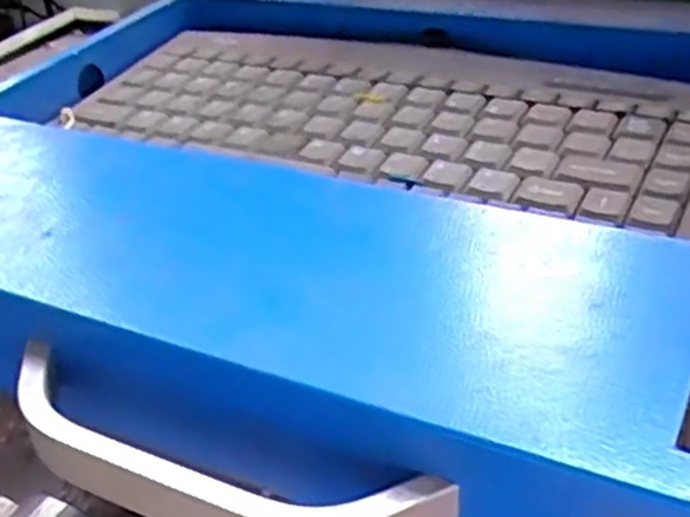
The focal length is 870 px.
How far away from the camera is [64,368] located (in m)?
0.26

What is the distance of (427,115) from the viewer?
14.74 inches

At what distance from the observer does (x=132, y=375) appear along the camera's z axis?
0.914 ft

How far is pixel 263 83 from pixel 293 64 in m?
0.02

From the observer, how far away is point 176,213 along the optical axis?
0.962ft

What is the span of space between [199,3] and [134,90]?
0.298ft

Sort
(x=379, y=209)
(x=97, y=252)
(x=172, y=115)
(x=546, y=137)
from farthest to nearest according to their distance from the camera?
(x=172, y=115) > (x=546, y=137) > (x=379, y=209) > (x=97, y=252)

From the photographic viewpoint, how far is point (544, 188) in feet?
1.06

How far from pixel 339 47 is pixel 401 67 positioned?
40mm

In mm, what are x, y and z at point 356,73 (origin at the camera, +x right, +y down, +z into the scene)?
(5, -87, 410)

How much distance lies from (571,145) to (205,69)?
192 mm

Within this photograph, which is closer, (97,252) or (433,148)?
(97,252)

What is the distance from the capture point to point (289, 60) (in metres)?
0.43

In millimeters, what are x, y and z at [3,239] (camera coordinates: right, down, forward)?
(-110, -6, 277)

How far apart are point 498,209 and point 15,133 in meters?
0.20

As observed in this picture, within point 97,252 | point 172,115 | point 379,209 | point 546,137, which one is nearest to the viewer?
point 97,252

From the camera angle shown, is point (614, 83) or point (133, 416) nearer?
point (133, 416)

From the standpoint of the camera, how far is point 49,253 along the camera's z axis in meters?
0.27

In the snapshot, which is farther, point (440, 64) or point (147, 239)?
point (440, 64)

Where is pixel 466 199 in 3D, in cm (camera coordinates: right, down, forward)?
(4.4, -2.1, 31.7)

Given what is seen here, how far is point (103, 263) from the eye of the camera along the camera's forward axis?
0.27m

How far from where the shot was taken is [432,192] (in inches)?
12.76

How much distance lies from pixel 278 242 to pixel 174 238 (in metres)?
0.04
